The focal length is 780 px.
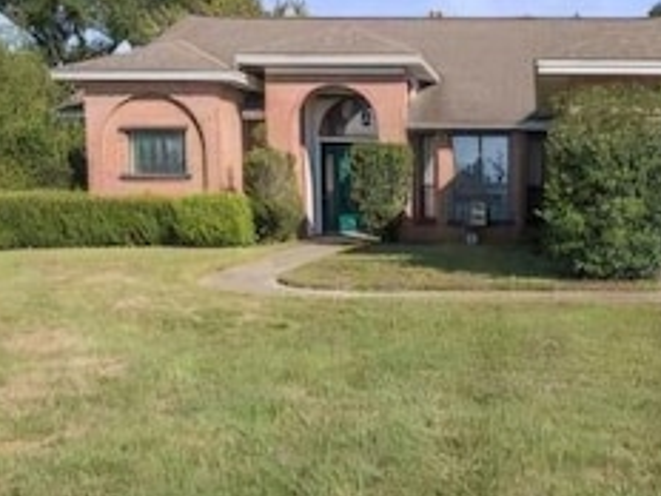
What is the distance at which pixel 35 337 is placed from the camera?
27.0 ft

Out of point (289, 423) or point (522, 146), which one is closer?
point (289, 423)

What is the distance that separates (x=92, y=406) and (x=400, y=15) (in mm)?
18588

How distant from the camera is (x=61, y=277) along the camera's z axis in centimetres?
1221

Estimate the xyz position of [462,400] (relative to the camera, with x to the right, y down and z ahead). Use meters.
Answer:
(0.92, 1.02, 5.34)

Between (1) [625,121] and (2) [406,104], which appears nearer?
(1) [625,121]

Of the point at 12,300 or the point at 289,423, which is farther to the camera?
the point at 12,300

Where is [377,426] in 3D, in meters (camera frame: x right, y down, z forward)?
(0.33, 1.07, 4.94)

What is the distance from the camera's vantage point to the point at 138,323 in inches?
342

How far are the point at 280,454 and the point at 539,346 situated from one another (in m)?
2.91

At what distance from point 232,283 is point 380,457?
23.2 feet

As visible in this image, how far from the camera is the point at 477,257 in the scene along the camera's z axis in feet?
41.8

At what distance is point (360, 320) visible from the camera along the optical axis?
819 centimetres

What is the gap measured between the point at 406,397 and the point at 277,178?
11.6 meters

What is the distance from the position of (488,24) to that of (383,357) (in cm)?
1623

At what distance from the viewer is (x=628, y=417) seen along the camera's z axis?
475 centimetres

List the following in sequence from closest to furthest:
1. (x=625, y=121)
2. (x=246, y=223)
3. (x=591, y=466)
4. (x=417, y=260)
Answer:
(x=591, y=466)
(x=625, y=121)
(x=417, y=260)
(x=246, y=223)

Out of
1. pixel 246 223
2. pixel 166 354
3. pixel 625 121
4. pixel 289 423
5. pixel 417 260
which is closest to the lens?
pixel 289 423

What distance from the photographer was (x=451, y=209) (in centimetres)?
1698

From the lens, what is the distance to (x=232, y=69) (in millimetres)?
17512

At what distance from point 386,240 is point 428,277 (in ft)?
18.3

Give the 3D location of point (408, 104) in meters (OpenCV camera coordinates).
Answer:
(1.78, -3.21, 17.18)

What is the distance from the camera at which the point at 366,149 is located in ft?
52.4
